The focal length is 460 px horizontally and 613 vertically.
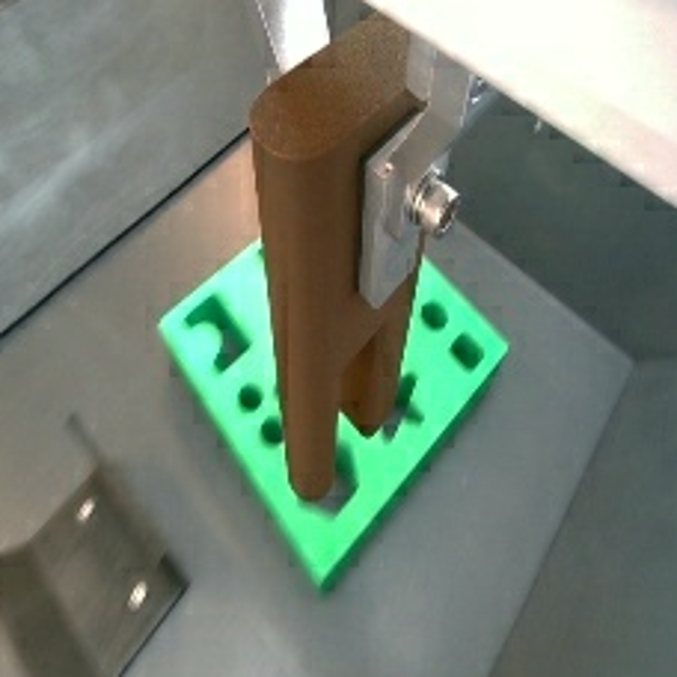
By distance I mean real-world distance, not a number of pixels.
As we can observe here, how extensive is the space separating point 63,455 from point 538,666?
0.419 m

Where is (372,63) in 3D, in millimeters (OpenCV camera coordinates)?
(9, -53, 119)

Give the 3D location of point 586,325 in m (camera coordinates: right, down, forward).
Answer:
(0.266, -0.011, 0.500)

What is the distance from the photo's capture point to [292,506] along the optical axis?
35.9 cm

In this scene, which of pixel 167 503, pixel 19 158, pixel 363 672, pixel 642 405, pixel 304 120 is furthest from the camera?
pixel 19 158

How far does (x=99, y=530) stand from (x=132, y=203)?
0.282 metres

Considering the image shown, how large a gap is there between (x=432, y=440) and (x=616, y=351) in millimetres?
242

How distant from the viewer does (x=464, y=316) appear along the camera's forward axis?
1.444 ft

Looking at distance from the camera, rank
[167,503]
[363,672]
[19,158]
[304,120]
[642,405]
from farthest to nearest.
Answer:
[19,158]
[642,405]
[167,503]
[363,672]
[304,120]

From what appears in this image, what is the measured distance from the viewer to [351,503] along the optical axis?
0.363 m

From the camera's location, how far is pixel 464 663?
364 millimetres

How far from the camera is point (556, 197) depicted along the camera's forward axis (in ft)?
1.557

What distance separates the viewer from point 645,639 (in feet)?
1.021

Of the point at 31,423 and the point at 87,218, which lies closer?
the point at 31,423

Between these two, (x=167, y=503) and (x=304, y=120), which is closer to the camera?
(x=304, y=120)

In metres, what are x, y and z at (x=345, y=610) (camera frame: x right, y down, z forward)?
(0.006, 0.165, 0.377)

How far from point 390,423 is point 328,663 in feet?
0.530

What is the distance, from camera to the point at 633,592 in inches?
13.20

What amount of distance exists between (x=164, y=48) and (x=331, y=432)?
0.508 meters

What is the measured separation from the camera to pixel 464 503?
1.367 ft

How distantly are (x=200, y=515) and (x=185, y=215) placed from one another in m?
0.276

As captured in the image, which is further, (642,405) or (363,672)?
(642,405)

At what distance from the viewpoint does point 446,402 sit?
401 millimetres
